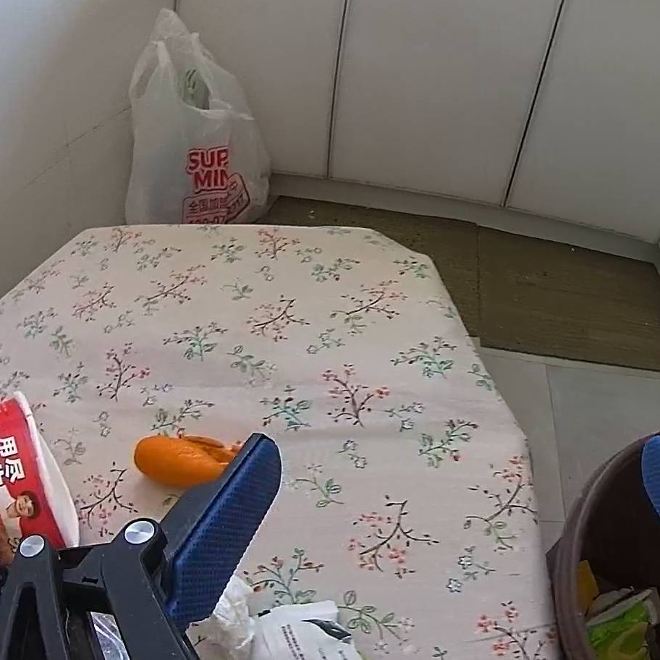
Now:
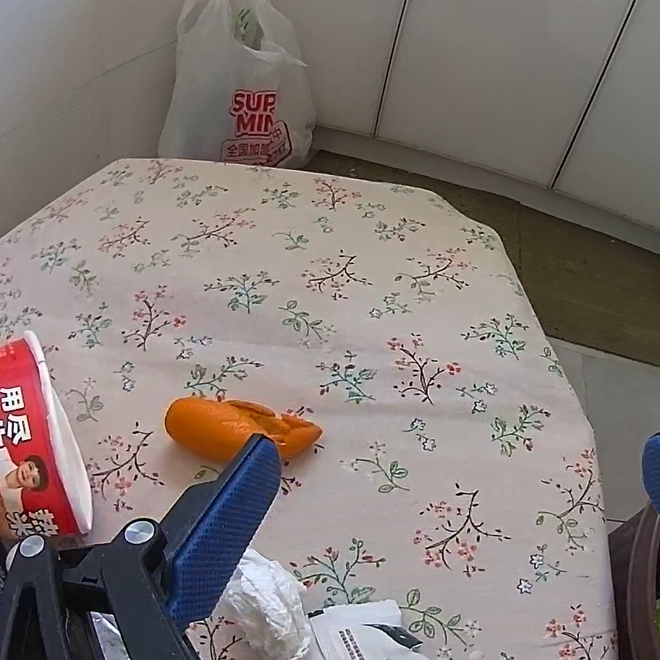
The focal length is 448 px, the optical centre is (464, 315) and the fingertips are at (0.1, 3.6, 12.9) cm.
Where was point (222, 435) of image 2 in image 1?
[181, 466]
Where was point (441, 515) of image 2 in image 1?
[372, 524]
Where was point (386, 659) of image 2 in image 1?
[319, 649]
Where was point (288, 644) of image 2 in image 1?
[233, 634]
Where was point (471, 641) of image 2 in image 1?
[405, 636]
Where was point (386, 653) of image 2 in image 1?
[318, 643]
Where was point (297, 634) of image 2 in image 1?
[241, 626]
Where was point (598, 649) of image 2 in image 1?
[533, 643]
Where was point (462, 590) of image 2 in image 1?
[394, 590]
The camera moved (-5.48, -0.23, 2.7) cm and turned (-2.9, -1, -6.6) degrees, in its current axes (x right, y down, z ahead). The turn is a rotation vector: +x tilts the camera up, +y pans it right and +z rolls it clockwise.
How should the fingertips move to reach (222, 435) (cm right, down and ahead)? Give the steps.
In image 1: (181, 466)
Lens distortion: too large to triangulate
Depth by eye ≈ 21.0 cm
Right of the camera ≈ -13.1 cm
Down from the camera ≈ 6.5 cm
Offset = (right, down, depth) − fingertips = (-13.1, 6.5, 21.0) − (0.1, 3.6, 12.9) = (-13.2, 2.9, 8.1) cm
If I closed now, would that point be between the fingertips? no
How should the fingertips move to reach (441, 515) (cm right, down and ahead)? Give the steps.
In image 1: (372, 524)
Lens distortion: too large to triangulate
Depth by eye ≈ 23.9 cm
Right of the camera ≈ -1.4 cm
Down from the camera ≈ 11.5 cm
Offset = (right, down, depth) − fingertips = (-1.4, 11.5, 23.9) − (0.1, 3.6, 12.9) = (-1.5, 7.9, 11.0) cm
If I closed now, would that point be between the fingertips? no
